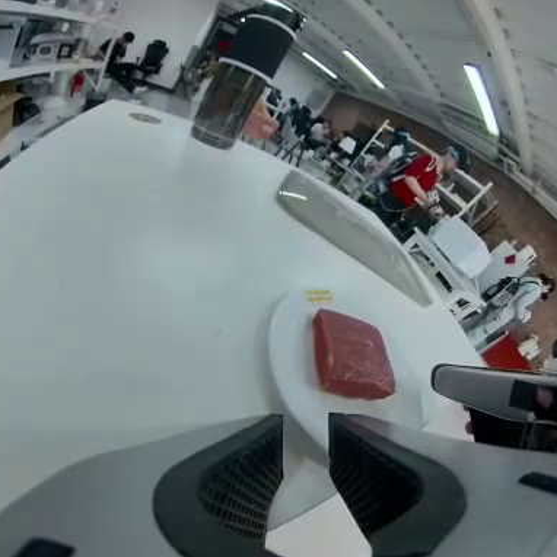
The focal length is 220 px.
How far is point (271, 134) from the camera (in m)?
3.053
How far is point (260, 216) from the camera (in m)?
0.249
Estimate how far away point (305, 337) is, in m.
0.160
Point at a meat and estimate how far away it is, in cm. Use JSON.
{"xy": [350, 353], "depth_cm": 15.5}
